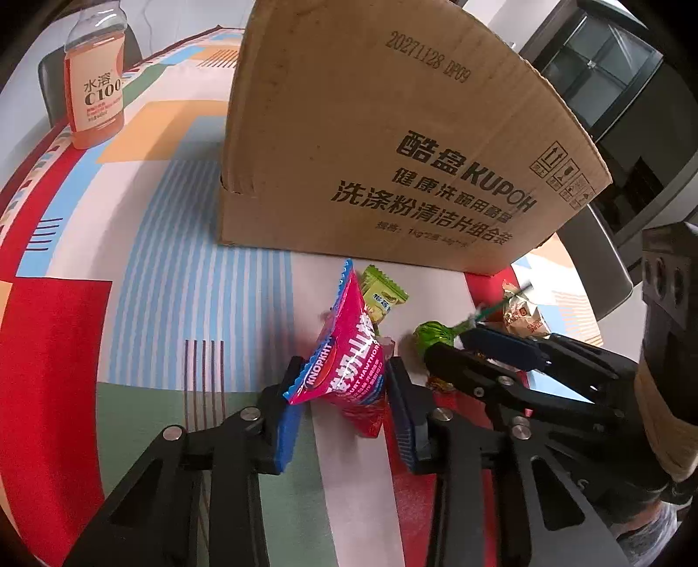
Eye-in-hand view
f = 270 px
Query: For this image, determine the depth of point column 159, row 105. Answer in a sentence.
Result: The distance between the lens and point column 159, row 105 is 185 mm.
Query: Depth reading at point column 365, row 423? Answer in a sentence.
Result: The estimated depth of point column 365, row 423 from the camera is 116 mm.
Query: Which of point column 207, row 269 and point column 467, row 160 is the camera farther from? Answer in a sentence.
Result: Comparing point column 207, row 269 with point column 467, row 160, the object at greater depth is point column 207, row 269.
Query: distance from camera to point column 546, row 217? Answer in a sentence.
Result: From the look of it, point column 546, row 217 is 143 mm from the camera.
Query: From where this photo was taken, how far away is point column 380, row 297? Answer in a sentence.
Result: In this image, the depth of point column 380, row 297 is roughly 148 mm.
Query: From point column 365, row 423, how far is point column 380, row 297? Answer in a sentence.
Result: The Euclidean distance from point column 365, row 423 to point column 380, row 297 measures 68 mm.
